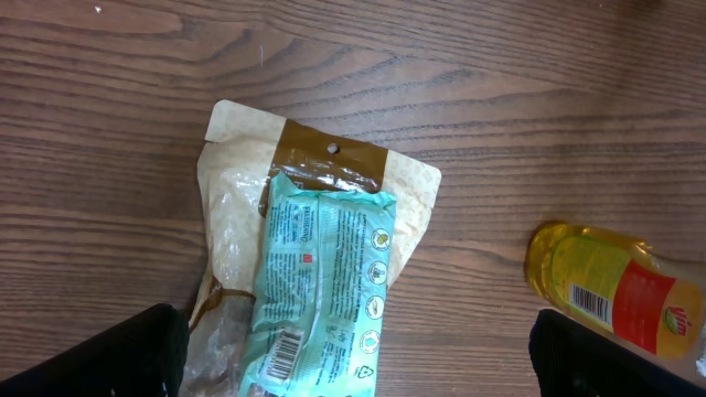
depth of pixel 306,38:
22 cm.
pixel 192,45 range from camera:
21 cm.
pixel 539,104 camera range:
26 cm.
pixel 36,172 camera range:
21 cm.
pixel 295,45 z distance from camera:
22 cm.
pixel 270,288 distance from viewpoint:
20 cm.
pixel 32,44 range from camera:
20 cm.
